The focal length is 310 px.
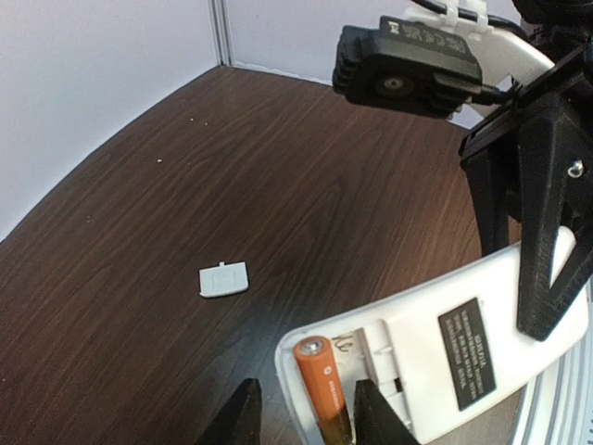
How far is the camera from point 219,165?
0.418 m

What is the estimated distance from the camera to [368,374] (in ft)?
0.287

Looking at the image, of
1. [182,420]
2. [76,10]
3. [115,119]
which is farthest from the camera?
[115,119]

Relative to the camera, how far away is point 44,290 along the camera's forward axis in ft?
0.964

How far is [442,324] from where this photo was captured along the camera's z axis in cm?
8.7

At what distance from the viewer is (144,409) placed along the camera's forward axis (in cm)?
22.5

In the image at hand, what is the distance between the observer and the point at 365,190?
385mm

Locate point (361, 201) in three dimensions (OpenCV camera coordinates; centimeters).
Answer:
(6.9, -3.6, 37.3)

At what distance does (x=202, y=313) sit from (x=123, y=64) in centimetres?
49.3

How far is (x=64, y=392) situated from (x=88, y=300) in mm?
108

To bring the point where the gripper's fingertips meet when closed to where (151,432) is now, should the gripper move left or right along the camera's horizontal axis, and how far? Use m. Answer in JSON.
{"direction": "left", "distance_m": 0.136}

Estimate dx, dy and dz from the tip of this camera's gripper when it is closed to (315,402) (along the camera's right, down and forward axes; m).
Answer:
(0.002, -0.004, -0.013)

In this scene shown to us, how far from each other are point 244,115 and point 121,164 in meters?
0.220

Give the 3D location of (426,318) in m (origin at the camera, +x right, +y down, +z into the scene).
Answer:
(0.037, 0.026, 0.087)

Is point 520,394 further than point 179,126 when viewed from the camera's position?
No

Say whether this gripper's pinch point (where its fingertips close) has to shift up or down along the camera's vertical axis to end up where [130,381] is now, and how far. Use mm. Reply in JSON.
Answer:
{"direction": "down", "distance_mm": 88}

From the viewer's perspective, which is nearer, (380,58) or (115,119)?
(380,58)

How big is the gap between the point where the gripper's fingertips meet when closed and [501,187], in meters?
0.115

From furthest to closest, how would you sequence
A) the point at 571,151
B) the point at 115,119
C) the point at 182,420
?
the point at 115,119
the point at 182,420
the point at 571,151

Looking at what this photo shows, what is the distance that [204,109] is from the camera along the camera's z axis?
519 mm

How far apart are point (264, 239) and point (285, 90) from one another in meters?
0.351

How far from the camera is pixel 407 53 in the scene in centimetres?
8.8

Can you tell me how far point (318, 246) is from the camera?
335 mm

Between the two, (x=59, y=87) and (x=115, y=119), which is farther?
(x=115, y=119)

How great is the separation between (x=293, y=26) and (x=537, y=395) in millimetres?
724

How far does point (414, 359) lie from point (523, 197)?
0.228ft

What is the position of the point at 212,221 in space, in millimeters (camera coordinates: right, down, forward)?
(-109, -12, 358)
